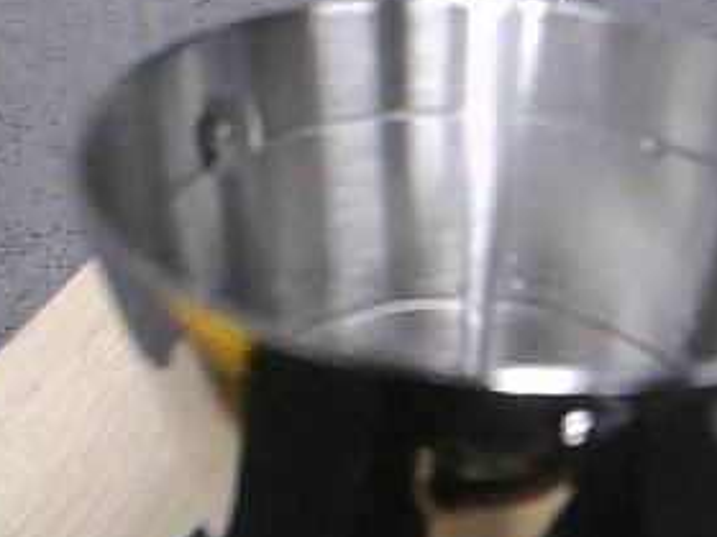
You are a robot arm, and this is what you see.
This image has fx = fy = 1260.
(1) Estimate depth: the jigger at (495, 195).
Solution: About 14.7 cm.
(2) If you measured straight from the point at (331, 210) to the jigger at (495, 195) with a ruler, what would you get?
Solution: About 2.0 cm.
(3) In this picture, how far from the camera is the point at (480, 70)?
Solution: About 13.9 cm.
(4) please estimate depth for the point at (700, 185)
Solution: About 13.4 cm.
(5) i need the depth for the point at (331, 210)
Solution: About 14.1 cm.
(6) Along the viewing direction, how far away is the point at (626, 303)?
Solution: About 14.2 cm.
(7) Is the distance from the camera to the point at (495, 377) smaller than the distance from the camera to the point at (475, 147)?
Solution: Yes.
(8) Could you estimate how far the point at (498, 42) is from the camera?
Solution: About 13.8 cm.
